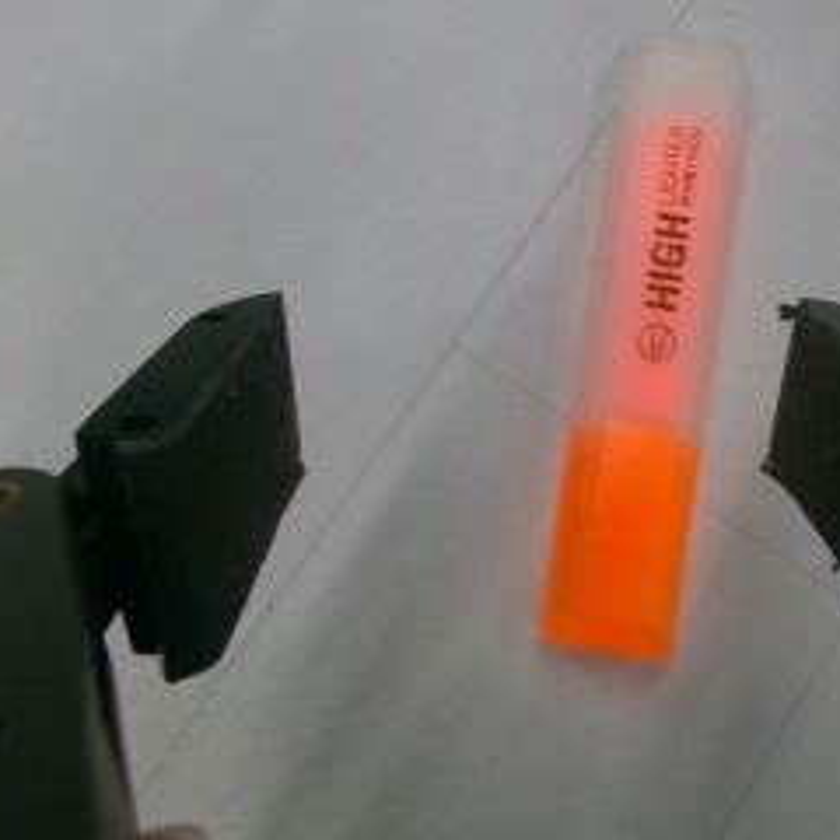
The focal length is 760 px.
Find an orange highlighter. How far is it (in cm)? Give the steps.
Pixel: (614, 600)
Opposite edges: (589, 338), (711, 355)
Size in the image = sqrt((711 - 589)^2 + (355 - 338)^2) = 123 px
True size: about 2.3 cm
Depth = focal length * true size / size in the image = 760 * 2.3 / 123 = 14.2 cm
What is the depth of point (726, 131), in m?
0.14
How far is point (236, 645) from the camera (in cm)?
14.6
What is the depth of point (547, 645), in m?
0.14
